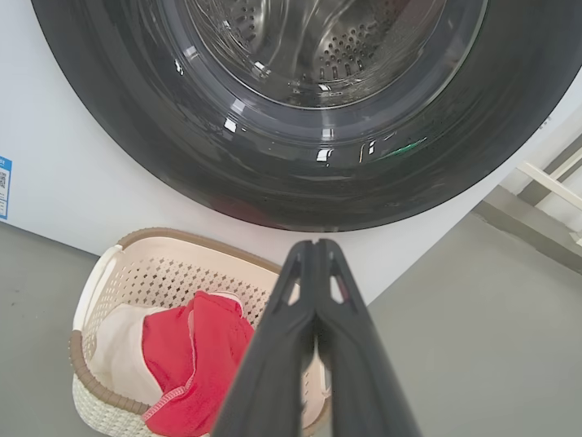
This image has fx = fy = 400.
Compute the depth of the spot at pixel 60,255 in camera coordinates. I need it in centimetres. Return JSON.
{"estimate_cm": 57.0}
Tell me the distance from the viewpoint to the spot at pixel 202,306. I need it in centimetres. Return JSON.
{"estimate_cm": 48.2}
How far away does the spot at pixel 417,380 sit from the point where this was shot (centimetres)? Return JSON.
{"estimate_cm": 80.2}
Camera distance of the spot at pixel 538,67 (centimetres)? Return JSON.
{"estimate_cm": 35.7}
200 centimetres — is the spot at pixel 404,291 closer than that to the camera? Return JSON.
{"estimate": true}
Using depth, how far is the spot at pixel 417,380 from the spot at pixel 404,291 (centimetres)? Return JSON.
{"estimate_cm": 23.5}
